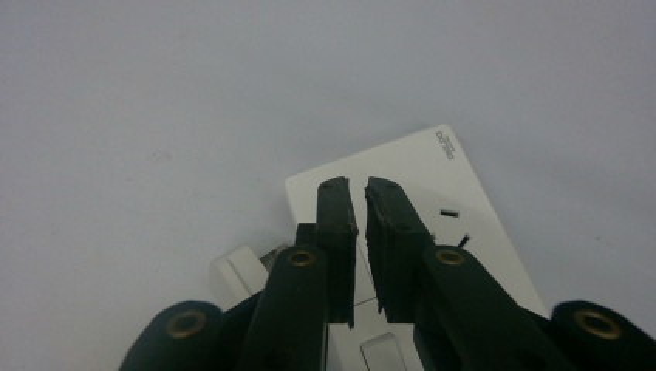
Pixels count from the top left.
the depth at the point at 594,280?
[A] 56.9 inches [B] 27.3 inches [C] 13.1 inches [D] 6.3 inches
D
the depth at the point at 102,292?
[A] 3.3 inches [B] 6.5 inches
B
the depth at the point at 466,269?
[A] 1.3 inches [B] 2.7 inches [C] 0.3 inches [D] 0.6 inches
B
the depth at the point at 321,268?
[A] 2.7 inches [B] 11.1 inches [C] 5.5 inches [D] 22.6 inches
A
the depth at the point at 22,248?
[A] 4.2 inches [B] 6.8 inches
B
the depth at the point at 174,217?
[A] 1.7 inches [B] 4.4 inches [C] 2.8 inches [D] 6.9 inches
D
